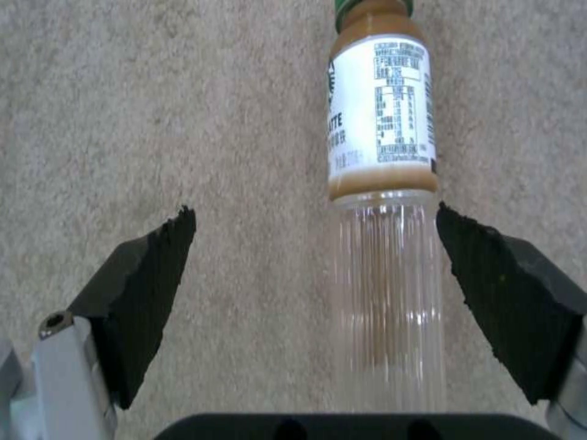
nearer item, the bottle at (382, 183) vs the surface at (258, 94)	bottle at (382, 183)
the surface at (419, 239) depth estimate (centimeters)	17
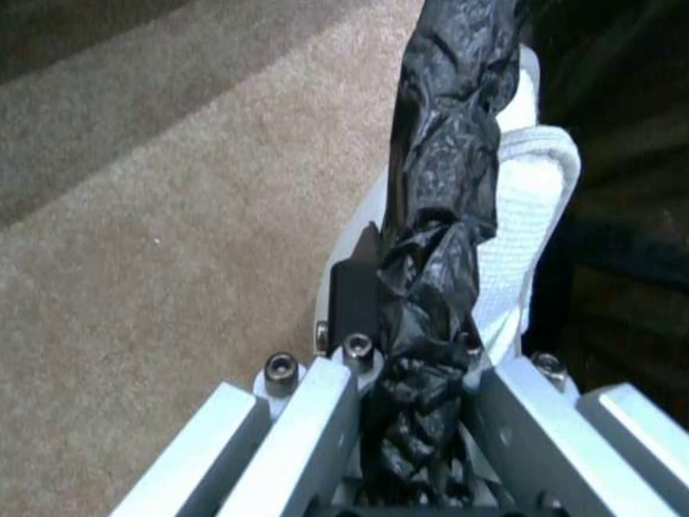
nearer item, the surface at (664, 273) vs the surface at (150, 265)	surface at (664, 273)
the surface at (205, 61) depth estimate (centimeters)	51
